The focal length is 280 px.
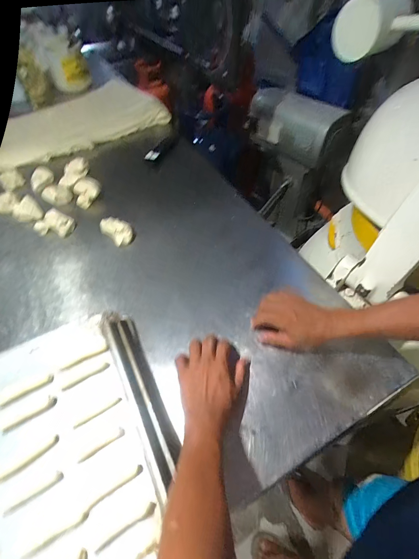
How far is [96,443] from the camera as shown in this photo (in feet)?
1.213

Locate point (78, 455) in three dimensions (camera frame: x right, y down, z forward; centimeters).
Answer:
(-17.0, 22.7, 36.4)

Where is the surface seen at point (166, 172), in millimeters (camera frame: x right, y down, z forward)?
(-127, -320, 840)

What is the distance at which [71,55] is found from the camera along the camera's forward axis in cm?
110.1

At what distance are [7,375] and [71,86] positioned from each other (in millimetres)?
1228

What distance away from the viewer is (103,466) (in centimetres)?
35.4

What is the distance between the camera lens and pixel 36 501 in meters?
0.338

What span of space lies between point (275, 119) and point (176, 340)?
100.1 cm

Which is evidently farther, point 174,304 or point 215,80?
point 215,80

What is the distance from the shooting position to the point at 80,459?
36.1 centimetres

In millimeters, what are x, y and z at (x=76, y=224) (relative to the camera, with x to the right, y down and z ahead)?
(-333, -139, 705)

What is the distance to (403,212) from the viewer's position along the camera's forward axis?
453 millimetres

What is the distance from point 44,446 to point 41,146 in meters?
1.269

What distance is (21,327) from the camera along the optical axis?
567 millimetres

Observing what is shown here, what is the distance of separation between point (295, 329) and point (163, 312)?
0.833ft

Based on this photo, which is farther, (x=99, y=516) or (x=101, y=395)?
(x=101, y=395)

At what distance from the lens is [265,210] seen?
4.836 ft

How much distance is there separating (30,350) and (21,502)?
0.200 meters

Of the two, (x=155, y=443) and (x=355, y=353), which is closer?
(x=155, y=443)

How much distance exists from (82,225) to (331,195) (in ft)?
3.900

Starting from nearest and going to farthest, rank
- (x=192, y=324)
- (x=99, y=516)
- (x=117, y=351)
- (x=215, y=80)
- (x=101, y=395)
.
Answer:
(x=99, y=516)
(x=101, y=395)
(x=117, y=351)
(x=192, y=324)
(x=215, y=80)

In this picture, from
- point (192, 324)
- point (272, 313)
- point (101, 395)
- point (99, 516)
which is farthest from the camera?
point (192, 324)

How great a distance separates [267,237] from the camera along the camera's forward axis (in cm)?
69.3
